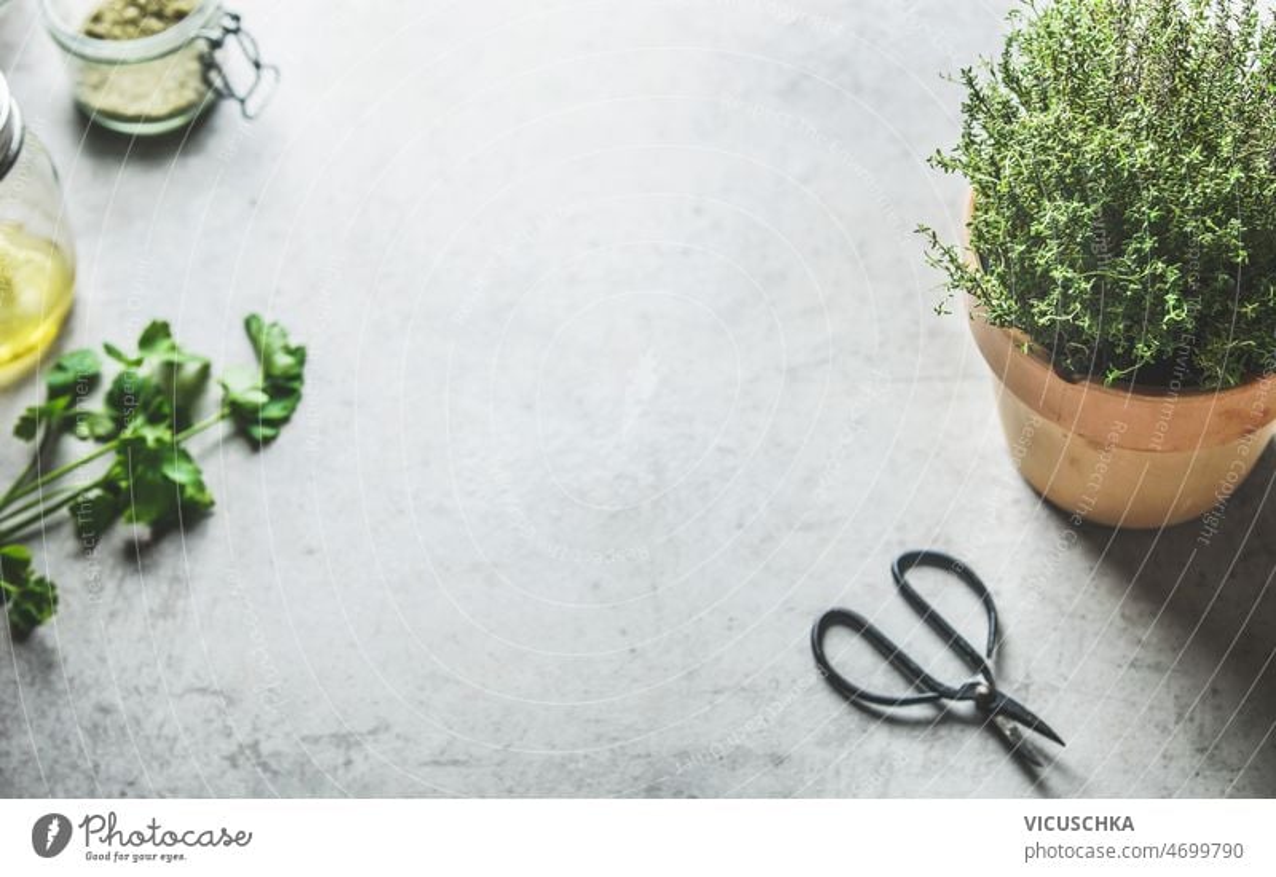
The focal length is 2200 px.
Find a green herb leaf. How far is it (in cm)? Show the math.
Location: (267, 381)
Endpoints: (257, 442), (276, 322)
Apparent span = sqrt((276 - 257)**2 + (442 - 322)**2) = 121 px
Physical span ~ 7.6 cm
Distance = focal length * physical span / apparent span = 2200 * 7.6 / 121 = 138.2 cm
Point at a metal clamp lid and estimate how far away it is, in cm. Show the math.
Location: (249, 56)
Endpoints: (216, 23), (260, 112)
Apparent span = sqrt((260 - 216)**2 + (112 - 23)**2) = 99 px
Physical span ~ 6.8 cm
Distance = focal length * physical span / apparent span = 2200 * 6.8 / 99 = 151.1 cm
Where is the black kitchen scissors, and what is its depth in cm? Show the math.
Location: (922, 680)
Endpoints: (830, 609), (1063, 743)
Apparent span = sqrt((1063 - 830)**2 + (743 - 609)**2) = 269 px
Physical span ~ 15.6 cm
Distance = focal length * physical span / apparent span = 2200 * 15.6 / 269 = 127.6 cm
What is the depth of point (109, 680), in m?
1.304
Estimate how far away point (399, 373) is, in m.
1.395
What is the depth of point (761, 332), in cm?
139.9
